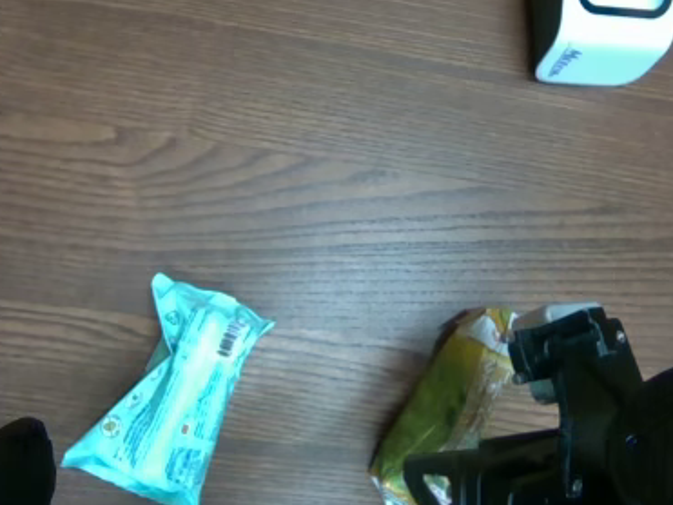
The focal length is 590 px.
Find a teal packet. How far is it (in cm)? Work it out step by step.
Position in the image: (146, 449)
Edges: (128, 489), (210, 291)
Apparent size = sqrt((210 - 128)^2 + (489 - 291)^2) = 214 px
Physical size ≈ 12.2 cm
Distance from the camera = focal length * physical size / apparent size = 590 * 12.2 / 214 = 33.6 cm
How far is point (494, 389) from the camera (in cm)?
37.5
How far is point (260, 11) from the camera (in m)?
0.432
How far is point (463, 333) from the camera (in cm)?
38.8
